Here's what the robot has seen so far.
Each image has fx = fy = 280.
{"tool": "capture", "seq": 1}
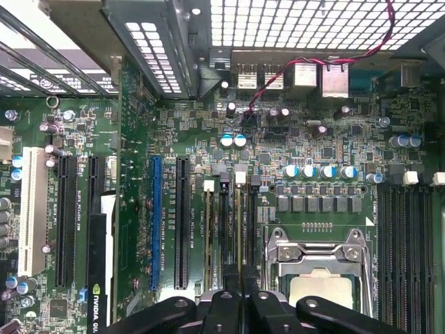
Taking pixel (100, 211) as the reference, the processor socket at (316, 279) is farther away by 5.5 cm.
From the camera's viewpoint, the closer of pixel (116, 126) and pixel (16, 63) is pixel (16, 63).
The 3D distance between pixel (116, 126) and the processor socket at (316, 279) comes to 17.7 cm.
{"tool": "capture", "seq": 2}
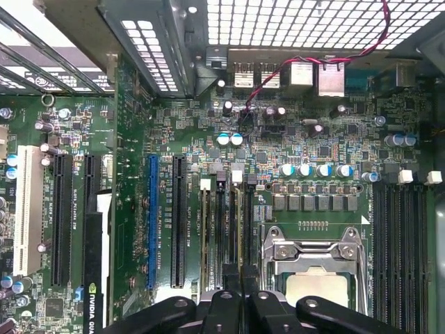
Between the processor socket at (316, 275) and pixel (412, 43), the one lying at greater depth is the processor socket at (316, 275).
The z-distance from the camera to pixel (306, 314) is 10.2 cm.
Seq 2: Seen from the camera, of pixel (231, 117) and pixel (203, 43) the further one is pixel (231, 117).
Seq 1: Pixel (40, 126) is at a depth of 19.7 cm.
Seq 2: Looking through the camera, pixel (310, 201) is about 19.3 cm away.
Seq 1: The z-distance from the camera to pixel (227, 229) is 19.3 cm.
